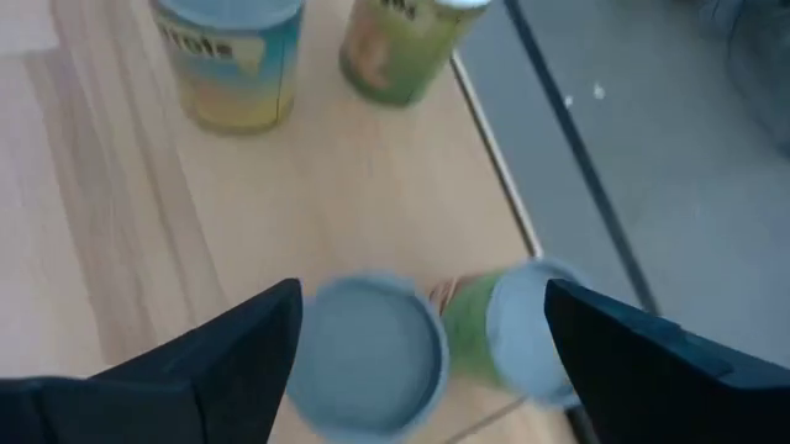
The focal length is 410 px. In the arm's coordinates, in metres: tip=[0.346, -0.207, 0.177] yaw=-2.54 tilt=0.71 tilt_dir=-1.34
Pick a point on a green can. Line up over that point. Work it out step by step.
Green can: at (519, 333)
Where the gripper would land: (374, 311)
Gap right in the picture ≈ 0.067 m
Gap up in the picture ≈ -0.008 m
Picture right, in the arm's axes = (cos(yaw), sin(yaw)) = (cos(-2.54), sin(-2.54)) = (-0.824, -0.566)
Picture up, in the arm's axes = (-sin(yaw), cos(yaw)) = (0.566, -0.824)
Move = gap right × picture right + gap up × picture up = 0.067 × (-0.824, -0.566) + (-0.008) × (0.566, -0.824) = (-0.060, -0.031) m
Goal = tip + move = (0.346, -0.207) + (-0.060, -0.031) = (0.286, -0.238) m
Distance to move = √((-0.060)² + (-0.031)²) = 0.068 m
Already lined up (within 0.02 m)? 0.068 ≥ 0.02, so no
